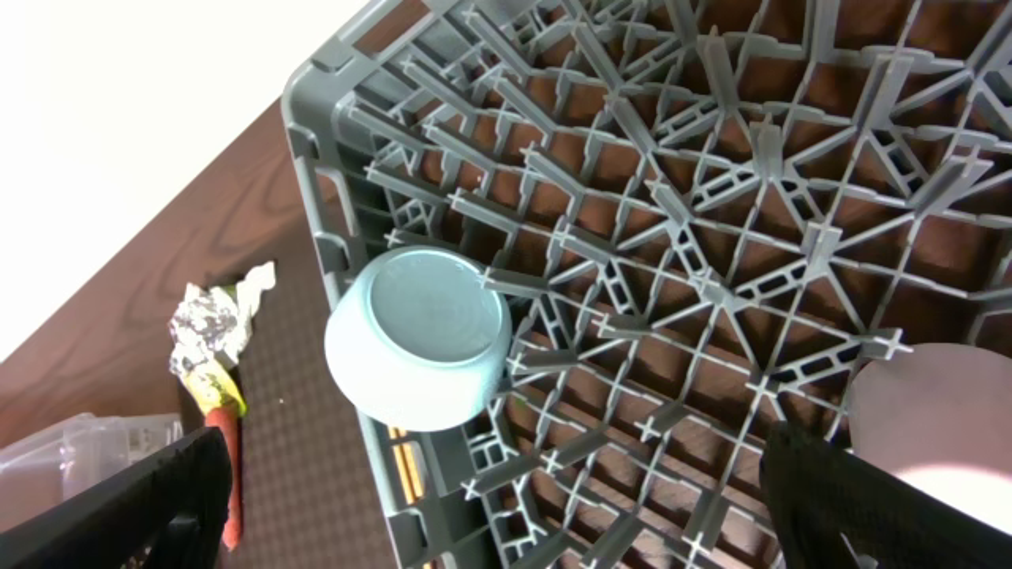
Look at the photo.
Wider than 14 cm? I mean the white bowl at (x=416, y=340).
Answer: No.
